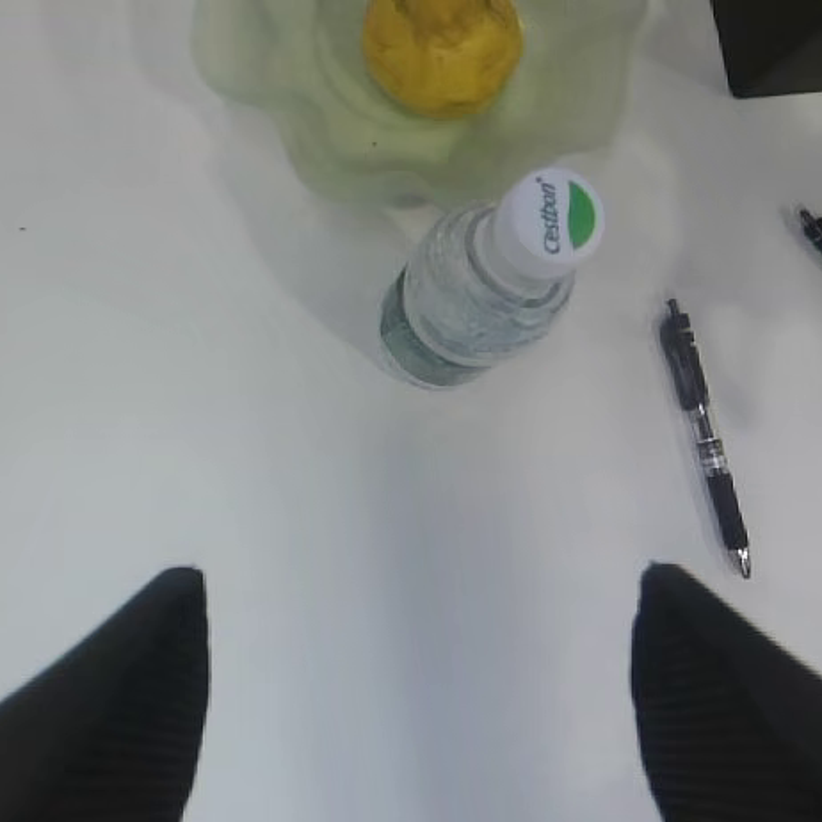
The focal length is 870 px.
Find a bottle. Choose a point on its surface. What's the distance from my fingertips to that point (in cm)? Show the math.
Where the fingertips would meet: at (424, 627), depth ≈ 12.0 cm
Bottle: at (483, 289), depth ≈ 29.7 cm
Forward = object depth − fingertip depth = 29.7 − 12.0 = 17.7 cm
Right of the fingertips ≈ 2.3 cm
Down from the fingertips ≈ -6.9 cm
Straight-line distance = √(forward² + right² + down²) = √(17.7² + 2.3² + (-6.9)²) = 19.1 cm
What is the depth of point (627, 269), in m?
0.46
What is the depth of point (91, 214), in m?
0.41
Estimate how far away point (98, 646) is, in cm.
9.4
